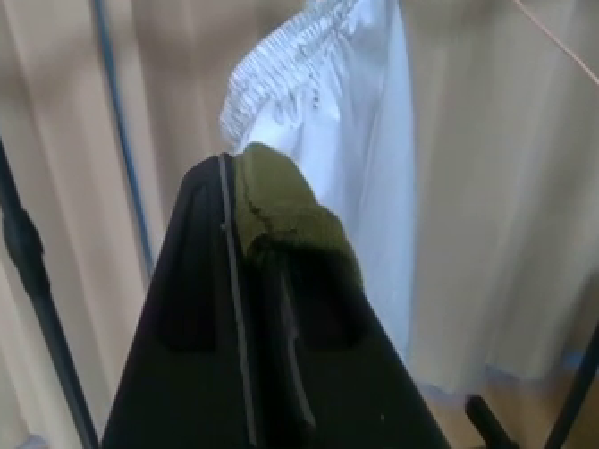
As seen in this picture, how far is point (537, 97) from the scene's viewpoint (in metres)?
0.895

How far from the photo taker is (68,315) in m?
0.957

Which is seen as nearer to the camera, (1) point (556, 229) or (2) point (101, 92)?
(2) point (101, 92)

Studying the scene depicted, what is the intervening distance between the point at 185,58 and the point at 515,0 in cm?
42.2

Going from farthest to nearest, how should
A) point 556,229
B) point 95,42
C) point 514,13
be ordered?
point 556,229, point 514,13, point 95,42

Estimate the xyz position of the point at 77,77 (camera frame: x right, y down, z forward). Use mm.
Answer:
(-267, -177, 659)

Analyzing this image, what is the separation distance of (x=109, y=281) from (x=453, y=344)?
703 millimetres

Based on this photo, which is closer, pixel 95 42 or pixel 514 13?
pixel 95 42

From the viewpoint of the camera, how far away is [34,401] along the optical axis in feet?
3.528

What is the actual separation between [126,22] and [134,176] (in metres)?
0.208

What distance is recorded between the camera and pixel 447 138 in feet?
3.050

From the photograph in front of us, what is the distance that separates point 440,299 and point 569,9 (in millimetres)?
551

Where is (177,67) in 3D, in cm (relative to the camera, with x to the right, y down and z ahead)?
(-15.7, -20.4, 72.7)

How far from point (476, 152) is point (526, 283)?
35.5 centimetres

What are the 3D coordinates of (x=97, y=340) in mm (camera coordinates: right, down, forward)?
(-374, 216, 1034)

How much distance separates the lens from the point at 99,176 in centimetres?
75.8

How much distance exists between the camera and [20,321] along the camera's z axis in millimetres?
893

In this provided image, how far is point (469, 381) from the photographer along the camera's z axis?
1327mm

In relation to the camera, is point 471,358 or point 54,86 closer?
point 54,86

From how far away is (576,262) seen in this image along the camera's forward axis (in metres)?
1.168

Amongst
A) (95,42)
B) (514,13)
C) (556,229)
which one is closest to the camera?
(95,42)

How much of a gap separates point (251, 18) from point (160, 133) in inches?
7.26

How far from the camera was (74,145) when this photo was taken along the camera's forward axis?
2.412ft
